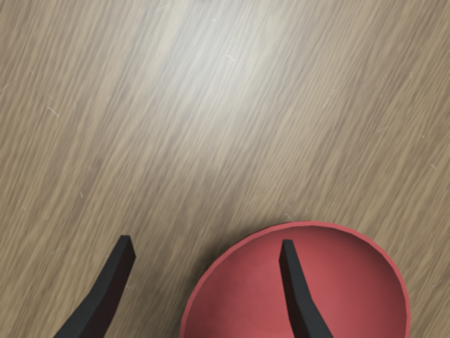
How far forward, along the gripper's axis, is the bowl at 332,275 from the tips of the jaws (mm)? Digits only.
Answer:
49
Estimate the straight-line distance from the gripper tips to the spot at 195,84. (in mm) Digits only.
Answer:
122
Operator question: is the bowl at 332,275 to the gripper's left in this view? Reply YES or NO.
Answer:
NO
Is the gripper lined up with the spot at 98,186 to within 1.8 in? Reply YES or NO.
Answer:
NO
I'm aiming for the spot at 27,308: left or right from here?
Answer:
left
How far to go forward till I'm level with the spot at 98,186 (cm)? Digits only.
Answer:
6.9
